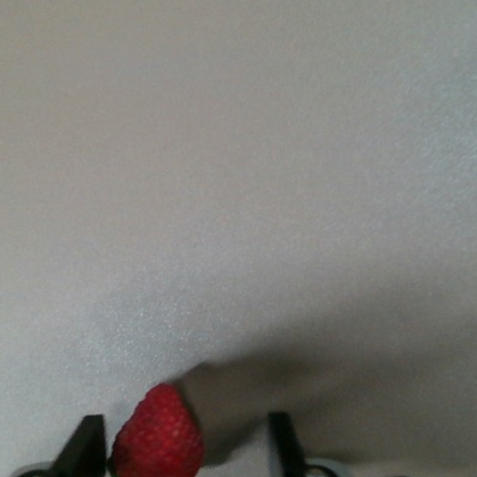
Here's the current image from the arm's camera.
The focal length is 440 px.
Operator: Robot, is the red strawberry near (156, 461) under 3 inches from your finger tips? Yes or no?
Robot: Yes.
